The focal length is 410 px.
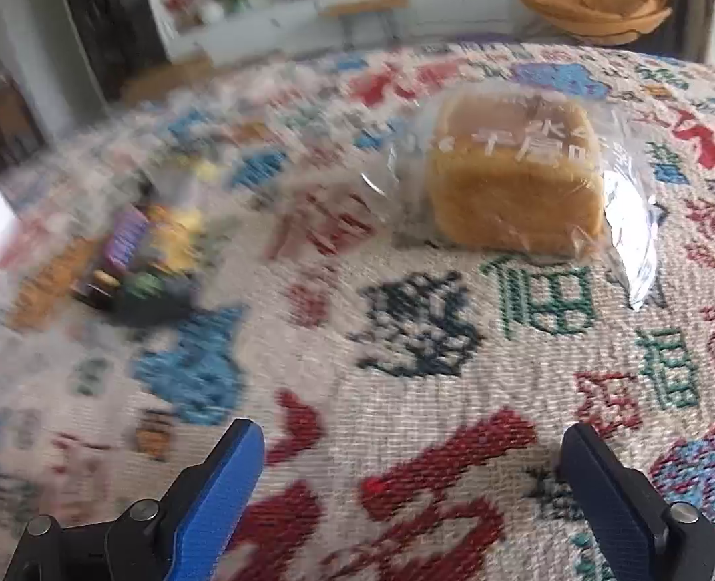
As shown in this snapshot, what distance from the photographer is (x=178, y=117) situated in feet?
1.274

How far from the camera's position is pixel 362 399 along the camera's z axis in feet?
0.409

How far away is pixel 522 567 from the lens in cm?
8.0

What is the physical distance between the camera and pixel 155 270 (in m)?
0.169

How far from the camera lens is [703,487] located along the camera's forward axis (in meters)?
0.075

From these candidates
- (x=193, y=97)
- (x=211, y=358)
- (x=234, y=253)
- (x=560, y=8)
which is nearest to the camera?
(x=211, y=358)

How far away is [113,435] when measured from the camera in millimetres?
135

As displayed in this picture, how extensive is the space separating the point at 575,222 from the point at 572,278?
22 millimetres

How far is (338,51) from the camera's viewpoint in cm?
224.2

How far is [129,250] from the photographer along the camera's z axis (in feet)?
0.647

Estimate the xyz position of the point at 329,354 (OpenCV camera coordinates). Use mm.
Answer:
(-10, 22, 139)

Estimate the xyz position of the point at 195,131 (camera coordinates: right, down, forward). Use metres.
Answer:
(-0.149, -0.143, 0.335)

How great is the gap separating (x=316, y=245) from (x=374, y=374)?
0.073 meters

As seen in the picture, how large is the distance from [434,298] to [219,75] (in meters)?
2.683

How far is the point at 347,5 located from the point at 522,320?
245.8cm

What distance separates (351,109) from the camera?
0.931 feet

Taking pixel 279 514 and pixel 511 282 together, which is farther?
pixel 511 282

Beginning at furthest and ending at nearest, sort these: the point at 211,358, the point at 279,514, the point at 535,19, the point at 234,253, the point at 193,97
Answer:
1. the point at 535,19
2. the point at 193,97
3. the point at 234,253
4. the point at 211,358
5. the point at 279,514

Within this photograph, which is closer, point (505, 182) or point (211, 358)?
point (505, 182)

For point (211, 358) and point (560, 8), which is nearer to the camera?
point (211, 358)

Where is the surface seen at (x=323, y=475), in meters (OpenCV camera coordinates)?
(-0.011, 0.053, 0.110)

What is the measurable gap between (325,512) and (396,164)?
0.379 feet

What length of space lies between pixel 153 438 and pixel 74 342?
0.308 feet
